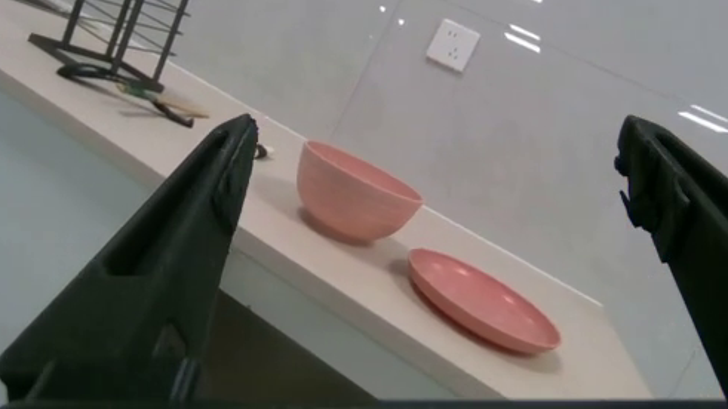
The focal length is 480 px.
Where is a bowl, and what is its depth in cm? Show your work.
Position in the image: (359, 190)
Opposite edges: (297, 173), (402, 226)
Apparent size = √((402 − 297)² + (226 − 173)²) = 118 px
Actual size ≈ 12.1 cm
Depth = focal length × actual size ÷ apparent size = 480 × 12.1 ÷ 118 = 49.2 cm
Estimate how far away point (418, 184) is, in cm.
98.0
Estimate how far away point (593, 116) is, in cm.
88.6
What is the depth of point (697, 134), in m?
0.84
